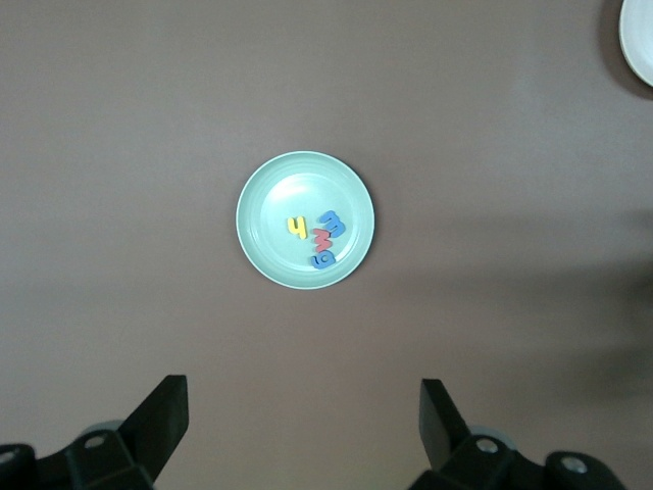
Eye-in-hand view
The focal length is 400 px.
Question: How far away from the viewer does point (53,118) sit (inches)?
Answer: The camera is 23.3 inches from point (53,118).

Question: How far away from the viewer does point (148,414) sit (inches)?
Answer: The camera is 4.7 inches from point (148,414).

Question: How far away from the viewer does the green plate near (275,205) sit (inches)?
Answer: The camera is 23.1 inches from the green plate near (275,205).

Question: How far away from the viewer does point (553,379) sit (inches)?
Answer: The camera is 24.1 inches from point (553,379).

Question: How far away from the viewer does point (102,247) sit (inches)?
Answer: The camera is 24.4 inches from point (102,247).

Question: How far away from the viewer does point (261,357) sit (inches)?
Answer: The camera is 25.0 inches from point (261,357).

